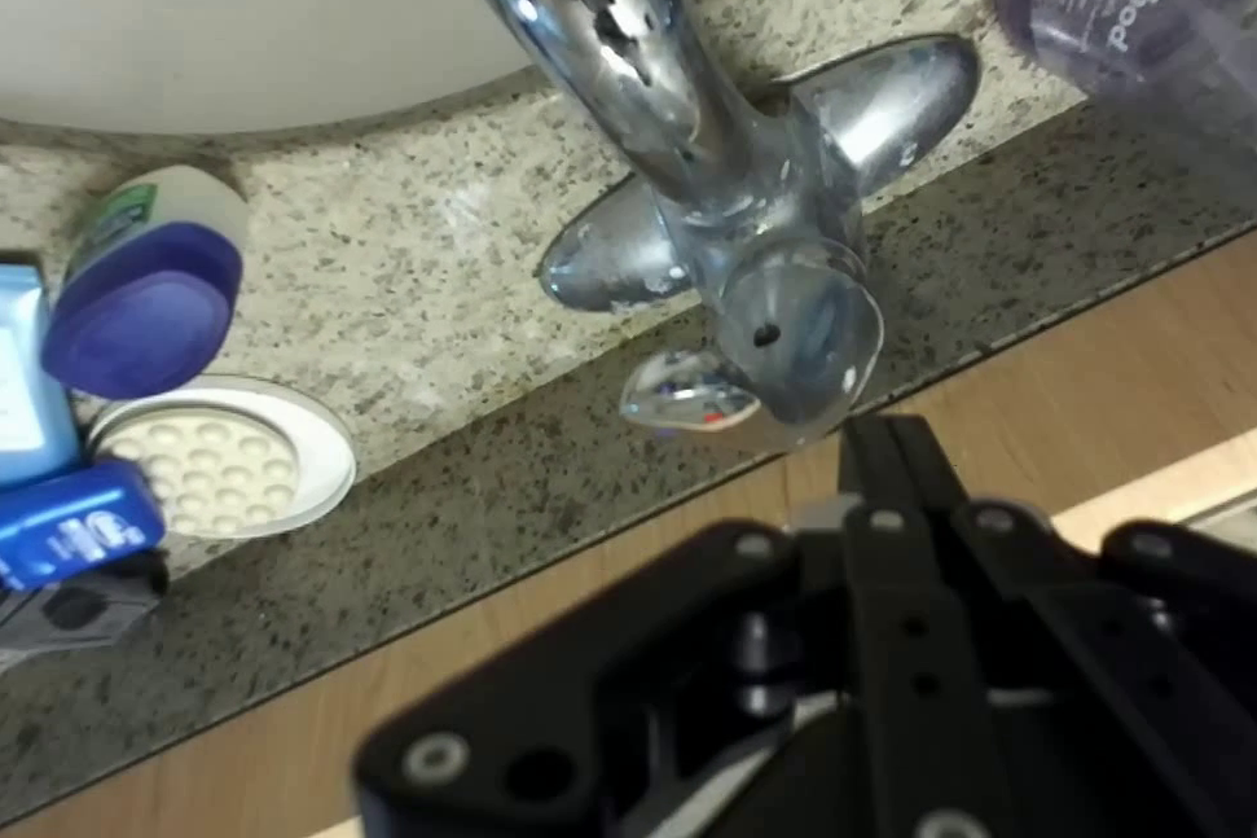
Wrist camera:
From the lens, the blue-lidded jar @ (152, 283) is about 23.5 centimeters away.
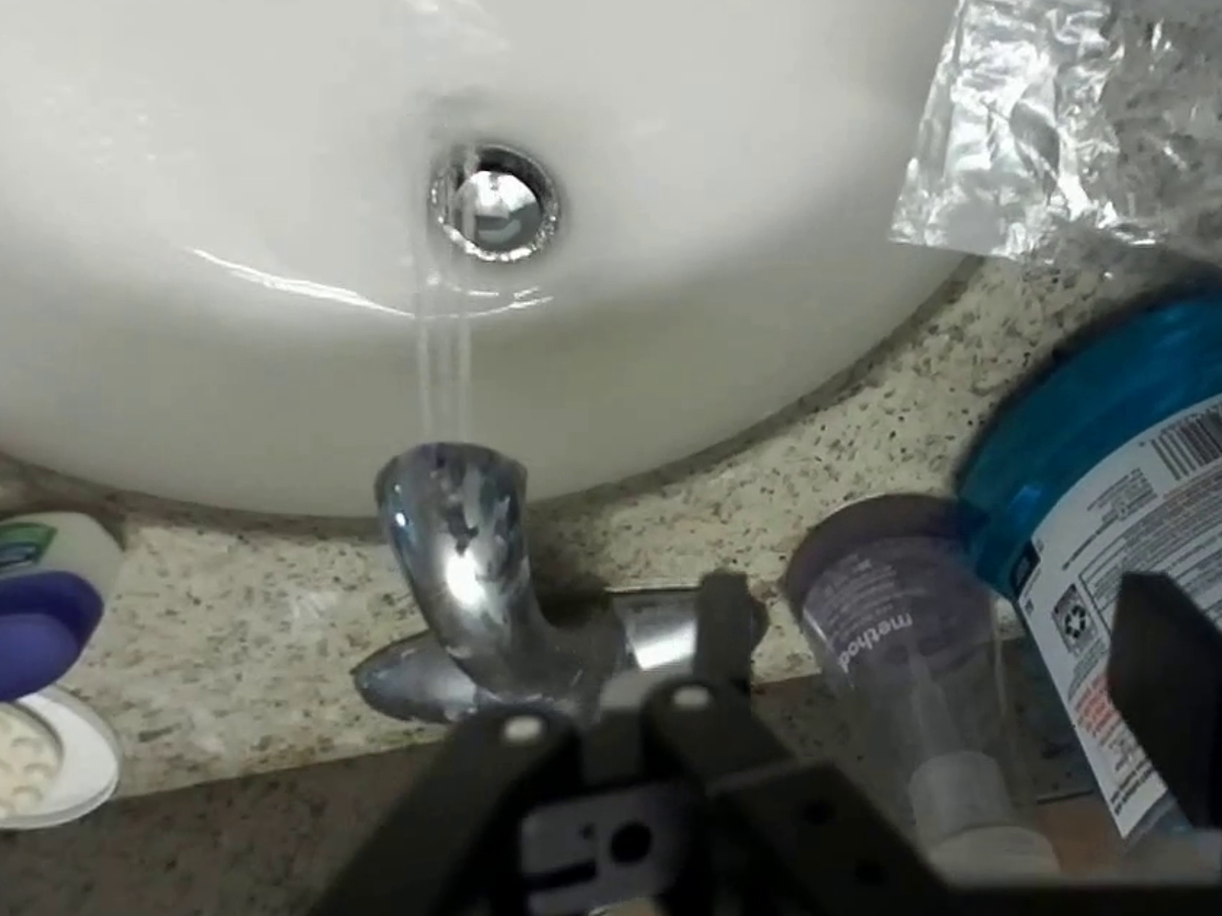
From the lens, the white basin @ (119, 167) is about 36.1 centimeters away.
